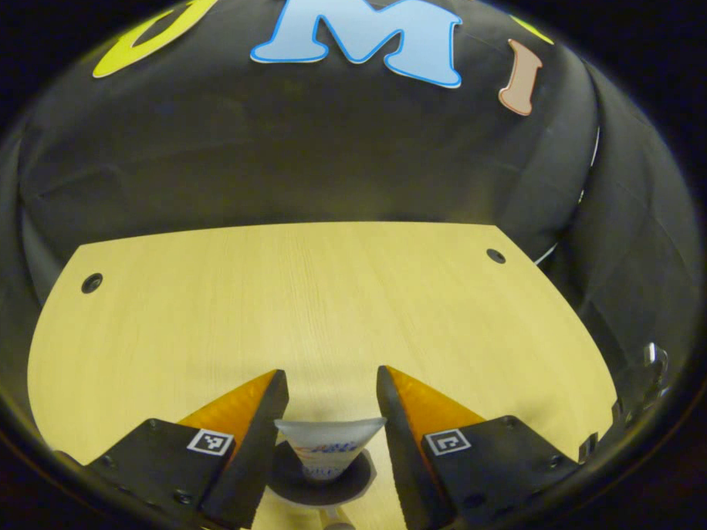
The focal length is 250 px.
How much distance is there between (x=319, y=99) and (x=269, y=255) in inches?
13.62

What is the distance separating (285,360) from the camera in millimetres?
265

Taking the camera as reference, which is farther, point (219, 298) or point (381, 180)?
point (381, 180)

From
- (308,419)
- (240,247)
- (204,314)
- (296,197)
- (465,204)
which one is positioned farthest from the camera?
(465,204)

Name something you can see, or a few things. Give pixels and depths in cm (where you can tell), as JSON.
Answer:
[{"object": "white cup", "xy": [359, 485]}, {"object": "white toothpaste tube", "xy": [328, 447], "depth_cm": 8.1}]

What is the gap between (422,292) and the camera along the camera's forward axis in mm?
405

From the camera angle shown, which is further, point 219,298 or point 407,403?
point 219,298

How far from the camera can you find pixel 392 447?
0.263 ft

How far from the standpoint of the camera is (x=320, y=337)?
0.303 m

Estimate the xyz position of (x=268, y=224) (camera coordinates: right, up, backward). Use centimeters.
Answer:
(-18.4, 10.2, -50.1)

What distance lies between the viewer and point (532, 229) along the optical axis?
65.6cm

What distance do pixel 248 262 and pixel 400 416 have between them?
37.3 centimetres

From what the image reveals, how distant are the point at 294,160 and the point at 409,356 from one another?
42.9 cm

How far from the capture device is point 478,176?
0.534 metres

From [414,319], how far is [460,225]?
16.84 inches

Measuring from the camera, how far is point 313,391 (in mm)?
240

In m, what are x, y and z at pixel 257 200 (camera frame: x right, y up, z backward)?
(-0.195, 0.153, -0.459)

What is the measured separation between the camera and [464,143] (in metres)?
0.464
